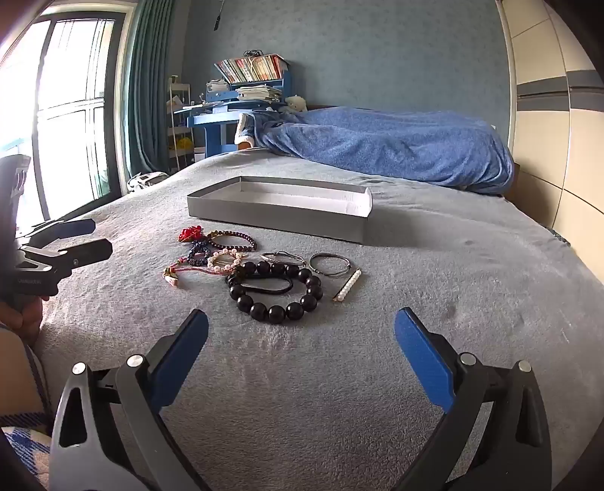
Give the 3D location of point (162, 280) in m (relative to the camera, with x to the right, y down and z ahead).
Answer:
(-0.145, 0.034, 0.215)

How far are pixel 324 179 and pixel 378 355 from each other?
58.4 cm

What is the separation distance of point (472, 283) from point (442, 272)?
1.70 inches

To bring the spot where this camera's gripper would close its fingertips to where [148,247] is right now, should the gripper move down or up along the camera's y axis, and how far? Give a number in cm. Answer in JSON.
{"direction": "up", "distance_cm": 3.7}

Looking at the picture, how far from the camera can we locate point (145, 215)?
15.09 inches

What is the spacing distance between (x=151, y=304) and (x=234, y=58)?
208.6cm

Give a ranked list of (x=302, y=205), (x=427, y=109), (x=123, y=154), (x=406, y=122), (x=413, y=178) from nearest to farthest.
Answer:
(x=302, y=205) → (x=413, y=178) → (x=406, y=122) → (x=427, y=109) → (x=123, y=154)

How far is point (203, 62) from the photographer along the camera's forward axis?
1592 millimetres

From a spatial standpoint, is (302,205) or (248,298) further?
(302,205)

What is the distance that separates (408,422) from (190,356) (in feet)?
0.407

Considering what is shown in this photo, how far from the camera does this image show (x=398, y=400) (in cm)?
11.2

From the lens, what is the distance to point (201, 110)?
4.773 feet

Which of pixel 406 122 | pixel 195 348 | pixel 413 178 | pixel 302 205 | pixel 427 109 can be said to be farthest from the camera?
pixel 427 109

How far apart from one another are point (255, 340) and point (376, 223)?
0.298m

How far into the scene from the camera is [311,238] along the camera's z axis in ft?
1.030

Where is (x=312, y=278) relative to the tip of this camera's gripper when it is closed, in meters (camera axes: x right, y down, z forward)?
(0.011, -0.008, 0.087)

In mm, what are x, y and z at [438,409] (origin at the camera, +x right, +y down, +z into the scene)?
(87, 101, 99)

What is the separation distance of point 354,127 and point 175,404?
128.9 cm

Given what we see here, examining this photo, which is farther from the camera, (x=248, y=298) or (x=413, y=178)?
(x=413, y=178)

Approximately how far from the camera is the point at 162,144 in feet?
5.735

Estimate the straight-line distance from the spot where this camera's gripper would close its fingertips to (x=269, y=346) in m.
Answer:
0.047

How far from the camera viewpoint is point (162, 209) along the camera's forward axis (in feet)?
1.337

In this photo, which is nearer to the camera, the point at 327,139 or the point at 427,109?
the point at 327,139

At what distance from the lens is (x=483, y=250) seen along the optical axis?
302 millimetres

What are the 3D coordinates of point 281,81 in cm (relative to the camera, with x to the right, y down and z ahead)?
(-14.0, -128.7, 145.7)

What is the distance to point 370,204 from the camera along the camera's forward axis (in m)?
0.347

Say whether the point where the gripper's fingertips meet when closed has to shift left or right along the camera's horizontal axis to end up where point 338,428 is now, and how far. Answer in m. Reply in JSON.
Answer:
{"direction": "right", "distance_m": 0.021}
